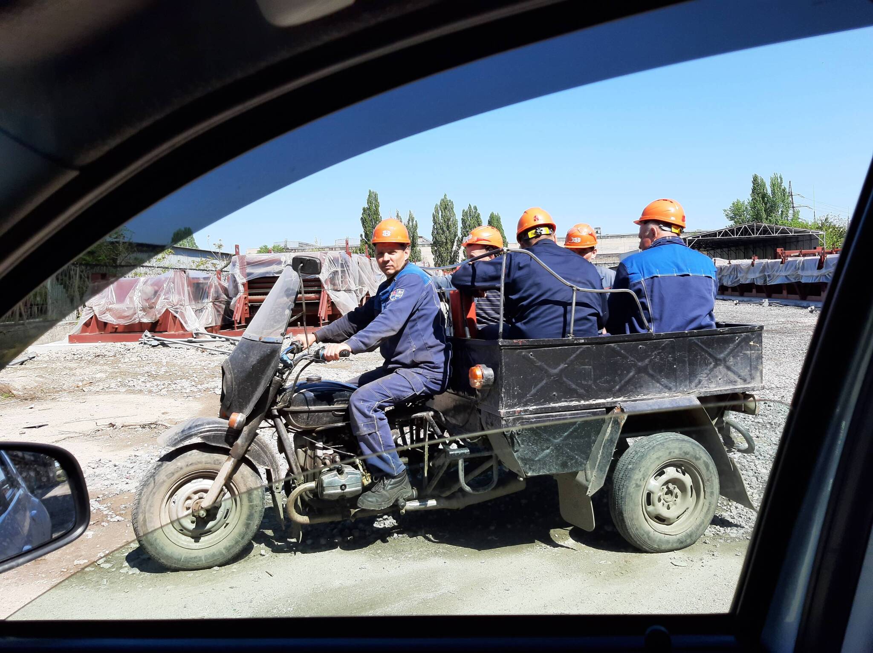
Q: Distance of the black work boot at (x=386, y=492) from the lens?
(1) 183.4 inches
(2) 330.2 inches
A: 1
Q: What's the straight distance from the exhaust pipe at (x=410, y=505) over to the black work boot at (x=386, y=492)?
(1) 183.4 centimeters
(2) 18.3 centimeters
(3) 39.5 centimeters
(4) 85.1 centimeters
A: 3
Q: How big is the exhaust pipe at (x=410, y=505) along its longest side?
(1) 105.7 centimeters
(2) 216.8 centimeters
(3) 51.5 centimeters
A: 1
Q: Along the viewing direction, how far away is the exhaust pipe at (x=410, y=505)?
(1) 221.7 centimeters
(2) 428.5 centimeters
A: 2
